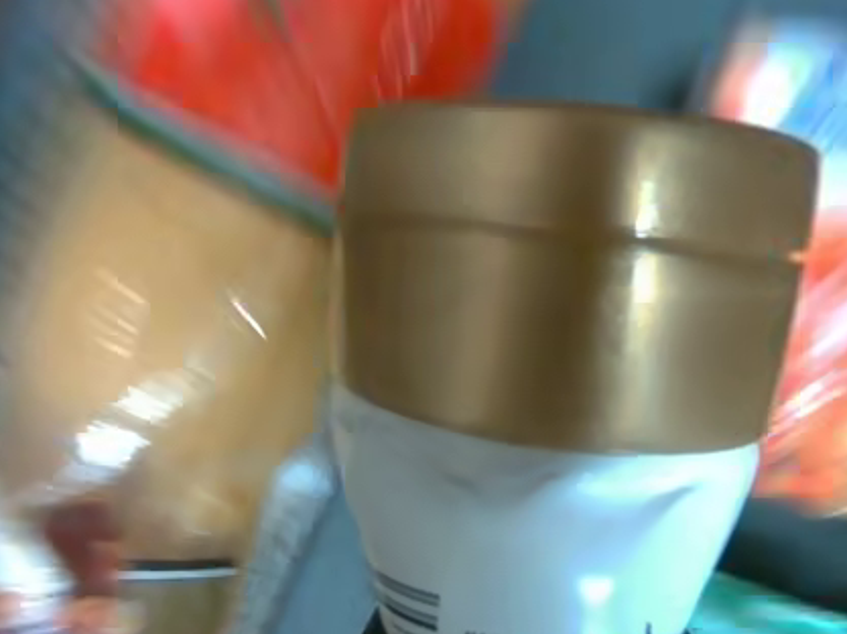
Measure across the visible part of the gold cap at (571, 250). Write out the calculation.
Real span ≈ 3.2 cm
Edges: (551, 445), (587, 108)
Apparent span = √((587 - 551)² + (445 - 108)²) = 339 px
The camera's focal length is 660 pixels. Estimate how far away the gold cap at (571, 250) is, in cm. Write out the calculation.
Distance from the camera = focal length × real span / apparent span = 660 × 3.2 / 339 = 6.2 cm
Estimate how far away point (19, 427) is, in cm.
12.9
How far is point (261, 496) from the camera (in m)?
0.135
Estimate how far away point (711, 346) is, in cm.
6.9
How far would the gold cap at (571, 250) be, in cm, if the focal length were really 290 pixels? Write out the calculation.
Distance from the camera = focal length × real span / apparent span = 290 × 3.2 / 339 = 2.7 cm
